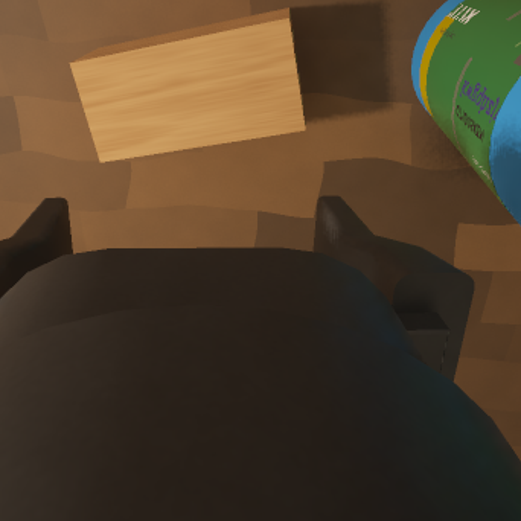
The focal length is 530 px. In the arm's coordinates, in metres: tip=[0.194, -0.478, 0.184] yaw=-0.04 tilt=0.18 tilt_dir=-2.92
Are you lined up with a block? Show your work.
Block: pixel (192, 87)
Spot straight below the gripper: (233, 119)
Error right in the picture ~ -0.012 m
Error up in the picture ~ 0.022 m
Picture right, in the arm's axes = (cos(yaw), sin(yaw)) = (cos(-0.04), sin(-0.04)) = (0.999, -0.040)
Picture up, in the arm's axes = (-sin(yaw), cos(yaw)) = (0.040, 0.999)
Move = error right * picture right + error up * picture up = -0.012 * (0.999, -0.040) + 0.022 * (0.040, 0.999) = (-0.011, 0.022) m
Target = tip + move = (0.194, -0.478) + (-0.011, 0.022) = (0.183, -0.456) m
Length of the move = sqrt((-0.011)**2 + 0.022**2) = 0.025 m
Lined up (within 0.02 m)? 0.025 >= 0.02, so no
